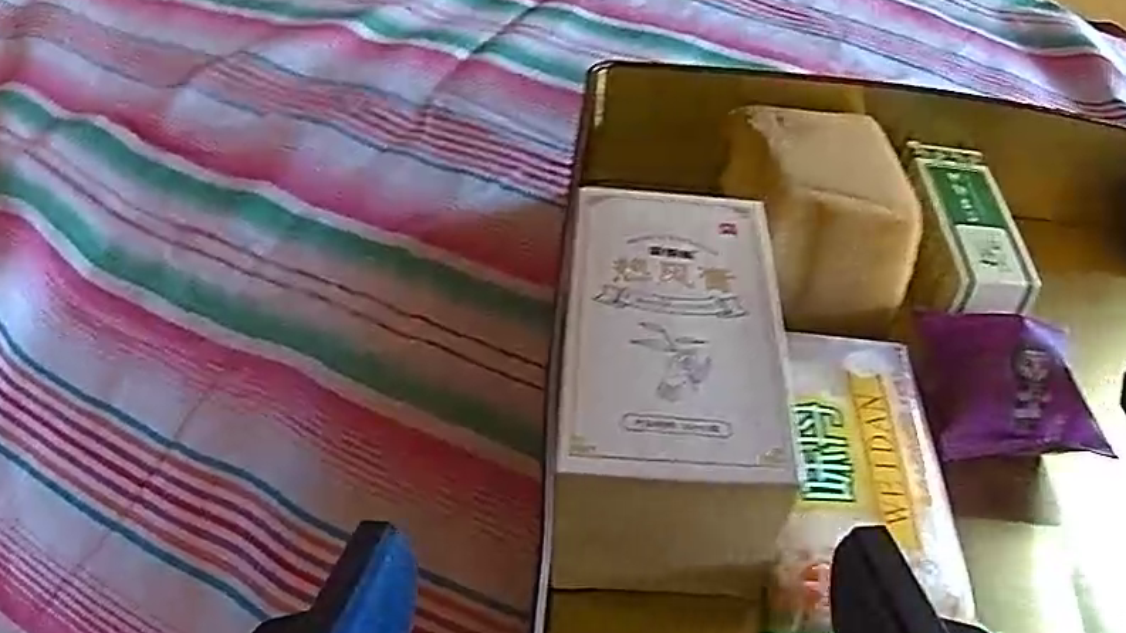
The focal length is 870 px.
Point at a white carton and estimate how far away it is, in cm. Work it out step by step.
Position in the image: (676, 464)
Opposite edges: (562, 387), (789, 395)
Apparent size = √((789 - 562)² + (395 - 387)²) = 227 px
Actual size ≈ 5.0 cm
Depth = focal length × actual size / apparent size = 870 × 5.0 / 227 = 19.2 cm
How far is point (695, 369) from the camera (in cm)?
19.4
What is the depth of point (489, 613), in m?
0.203
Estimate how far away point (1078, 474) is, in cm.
24.6
